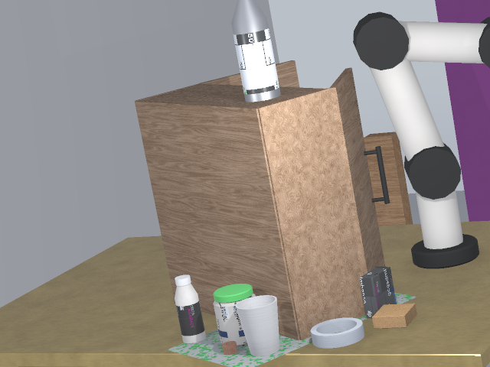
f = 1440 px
Calculate the distance from the surface at (316, 182) to the box at (394, 316). 0.29 meters
Calculate the distance from the cup at (259, 323) to the gear at (230, 348). 0.09 meters
Calculate the distance from the surface at (238, 293) to the surface at (268, 276). 0.07 meters
Calculate the distance from the surface at (305, 294) to the surface at (302, 330). 0.07 meters
Calculate the distance from the surface at (202, 328) to the surface at (431, 28). 0.76 meters
The surface at (431, 28) is less than 5 meters from camera, true? True or false? True
Say the depth of the cup at (259, 323). 2.62 meters
Guess how far the surface at (316, 182) is from the lens. 2.68 meters
